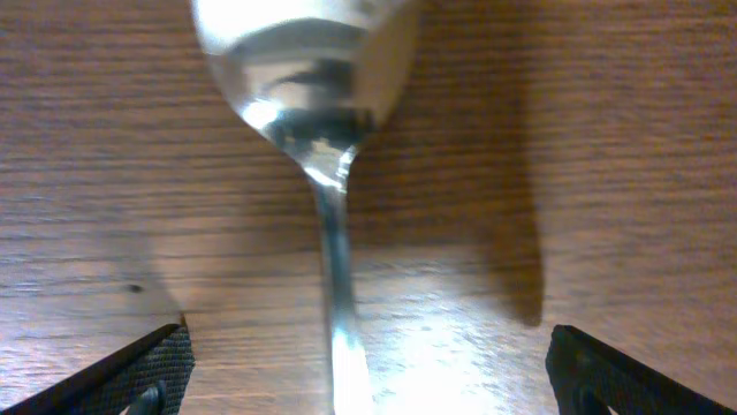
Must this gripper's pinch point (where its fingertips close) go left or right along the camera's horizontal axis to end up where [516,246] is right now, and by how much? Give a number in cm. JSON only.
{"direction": "right", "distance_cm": 4.0}

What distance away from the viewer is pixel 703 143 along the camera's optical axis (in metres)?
0.094

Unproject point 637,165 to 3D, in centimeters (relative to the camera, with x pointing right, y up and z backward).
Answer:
(6.9, 1.0, -9.4)

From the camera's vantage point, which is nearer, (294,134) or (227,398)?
(294,134)

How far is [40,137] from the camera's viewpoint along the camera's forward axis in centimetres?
8.3

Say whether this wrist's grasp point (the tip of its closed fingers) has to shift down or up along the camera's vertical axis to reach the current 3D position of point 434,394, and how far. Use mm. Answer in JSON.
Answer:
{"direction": "down", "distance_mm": 20}

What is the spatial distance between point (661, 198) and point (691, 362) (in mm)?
54

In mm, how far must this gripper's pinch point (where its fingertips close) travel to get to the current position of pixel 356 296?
12

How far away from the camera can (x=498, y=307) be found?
0.102m

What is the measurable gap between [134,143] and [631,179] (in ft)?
0.399

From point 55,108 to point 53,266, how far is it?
0.126 feet

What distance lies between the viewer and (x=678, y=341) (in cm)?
10.9

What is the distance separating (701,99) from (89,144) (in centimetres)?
14.6

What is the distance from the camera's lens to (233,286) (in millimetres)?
95

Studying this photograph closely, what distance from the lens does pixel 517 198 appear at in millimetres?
94

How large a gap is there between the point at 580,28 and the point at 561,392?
0.279ft

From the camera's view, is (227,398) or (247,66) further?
(227,398)

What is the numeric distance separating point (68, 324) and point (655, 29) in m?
0.161

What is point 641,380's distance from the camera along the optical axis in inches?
2.53

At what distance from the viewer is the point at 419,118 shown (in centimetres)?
8.8

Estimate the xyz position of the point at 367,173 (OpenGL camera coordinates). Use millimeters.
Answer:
(1, 8, -90)

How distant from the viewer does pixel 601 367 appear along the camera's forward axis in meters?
0.073

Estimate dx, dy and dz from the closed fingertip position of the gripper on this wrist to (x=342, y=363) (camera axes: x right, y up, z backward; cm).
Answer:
(-0.6, -0.9, -0.8)

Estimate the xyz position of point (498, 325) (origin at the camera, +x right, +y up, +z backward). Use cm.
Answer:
(3.7, -3.3, -10.3)

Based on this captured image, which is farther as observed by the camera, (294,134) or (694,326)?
(694,326)
